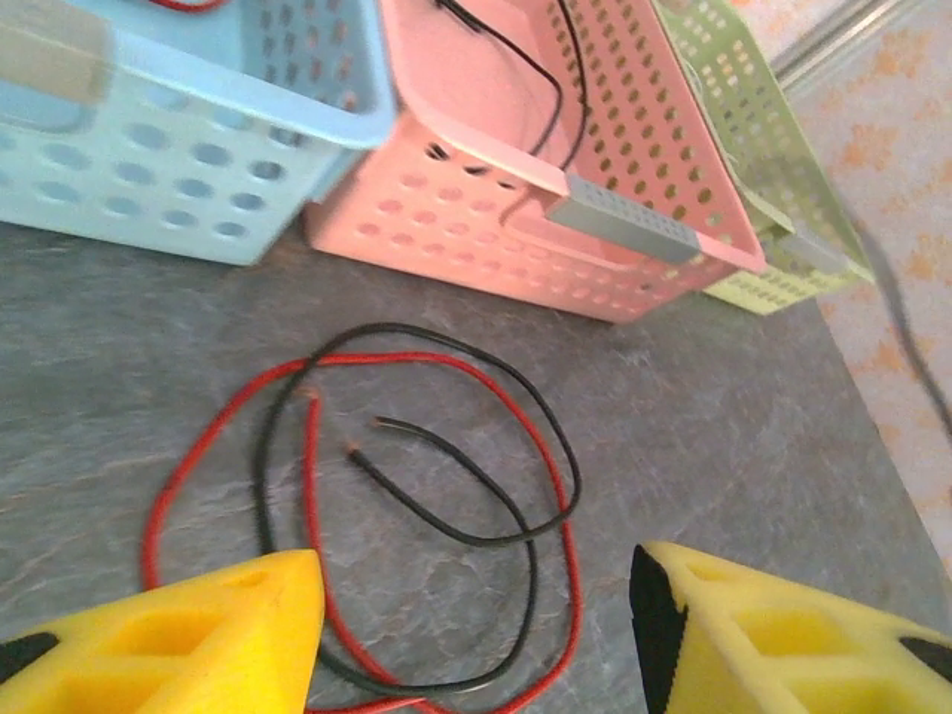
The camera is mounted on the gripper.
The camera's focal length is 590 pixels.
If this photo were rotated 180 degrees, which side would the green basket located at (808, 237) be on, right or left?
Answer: Left.
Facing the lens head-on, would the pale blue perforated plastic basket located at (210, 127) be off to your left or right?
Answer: Right.
